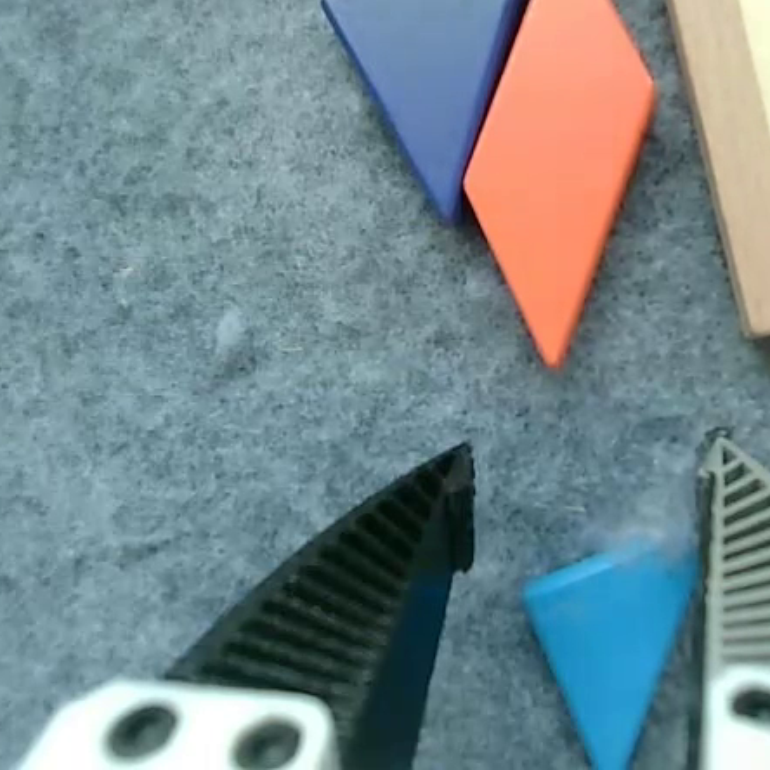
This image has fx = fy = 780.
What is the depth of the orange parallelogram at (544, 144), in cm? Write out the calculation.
True span ≈ 2.5 cm
Endpoints: (484, 123), (629, 175)
Span in the image = √((629 - 484)² + (175 - 123)²) = 154 px
Depth = focal length · true span / span in the image = 780 · 2.5 / 154 = 12.7 cm
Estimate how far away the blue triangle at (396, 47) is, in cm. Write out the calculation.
True span ≈ 2.9 cm
Endpoints: (336, 29), (496, 79)
Span in the image = √((496 - 336)² + (79 - 29)²) = 168 px
Depth = focal length · true span / span in the image = 780 · 2.9 / 168 = 13.5 cm
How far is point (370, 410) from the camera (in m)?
0.14
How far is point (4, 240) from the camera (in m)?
0.15
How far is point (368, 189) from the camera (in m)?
0.14
